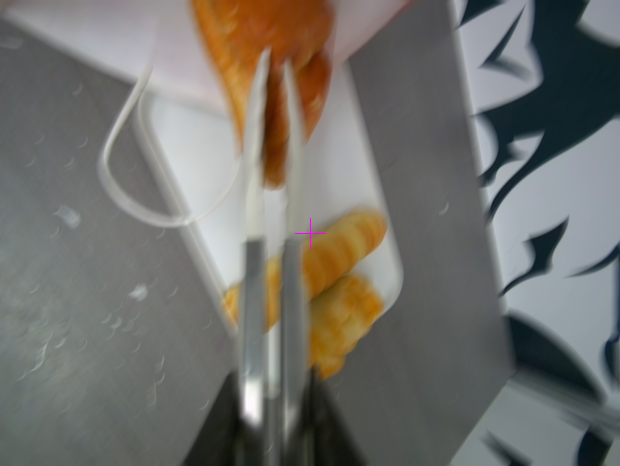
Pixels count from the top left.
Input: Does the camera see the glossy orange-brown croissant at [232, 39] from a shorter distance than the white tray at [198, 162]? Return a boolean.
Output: True
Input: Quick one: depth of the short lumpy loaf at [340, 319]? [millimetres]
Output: About 275 mm.
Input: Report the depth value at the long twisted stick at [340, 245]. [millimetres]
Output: About 279 mm.
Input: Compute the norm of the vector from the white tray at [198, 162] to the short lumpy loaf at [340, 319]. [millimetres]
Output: About 199 mm.
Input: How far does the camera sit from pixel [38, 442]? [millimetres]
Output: About 169 mm.
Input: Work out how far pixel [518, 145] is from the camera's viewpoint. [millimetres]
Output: About 458 mm.
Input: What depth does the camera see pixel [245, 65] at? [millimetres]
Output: About 124 mm.
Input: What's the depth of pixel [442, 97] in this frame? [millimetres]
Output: About 409 mm.
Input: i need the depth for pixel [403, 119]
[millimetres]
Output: About 368 mm.
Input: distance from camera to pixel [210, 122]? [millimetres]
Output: About 224 mm.
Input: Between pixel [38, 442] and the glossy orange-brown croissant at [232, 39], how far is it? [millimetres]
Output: About 295 mm.
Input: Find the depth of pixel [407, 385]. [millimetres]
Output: About 415 mm.
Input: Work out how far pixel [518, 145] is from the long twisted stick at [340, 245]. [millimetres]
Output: About 368 mm.
